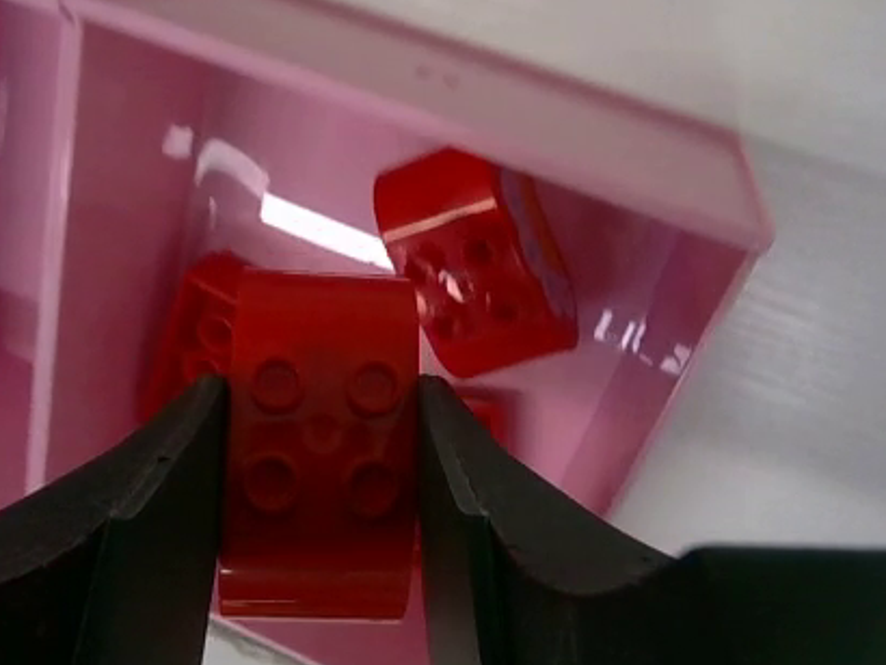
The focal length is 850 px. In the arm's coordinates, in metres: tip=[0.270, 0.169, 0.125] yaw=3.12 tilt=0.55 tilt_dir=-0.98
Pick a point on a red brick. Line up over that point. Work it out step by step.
Red brick: pixel (318, 443)
Spot straight below the gripper: (320, 394)
Gap right in the picture ≈ 0.005 m
Gap up in the picture ≈ -0.001 m
Picture right, in the arm's axes = (cos(yaw), sin(yaw)) = (cos(3.12), sin(3.12)) = (-1.000, 0.022)
Picture up, in the arm's axes = (-sin(yaw), cos(yaw)) = (-0.022, -1.000)
Move = gap right × picture right + gap up × picture up = 0.005 × (-1.000, 0.022) + (-0.001) × (-0.022, -1.000) = (-0.005, 0.001) m
New position = tip + move = (0.270, 0.169) + (-0.005, 0.001) = (0.265, 0.170) m
Length of the move = √((-0.005)² + 0.001²) = 0.005 m
Lined up to begin with (within 0.02 m)? 0.005 < 0.02, so yes
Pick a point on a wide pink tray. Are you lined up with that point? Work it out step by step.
Wide pink tray: pixel (683, 186)
Spot straight below the gripper: (320, 394)
Gap right in the picture ≈ 0.055 m
Gap up in the picture ≈ 0.028 m
Picture right, in the arm's axes = (cos(yaw), sin(yaw)) = (cos(3.12), sin(3.12)) = (-1.000, 0.022)
Picture up, in the arm's axes = (-sin(yaw), cos(yaw)) = (-0.022, -1.000)
Move = gap right × picture right + gap up × picture up = 0.055 × (-1.000, 0.022) + 0.028 × (-0.022, -1.000) = (-0.056, -0.027) m
New position = tip + move = (0.270, 0.169) + (-0.056, -0.027) = (0.214, 0.142) m
Length of the move = √((-0.056)² + (-0.027)²) = 0.062 m
Lined up (within 0.02 m)? 0.062 ≥ 0.02, so no
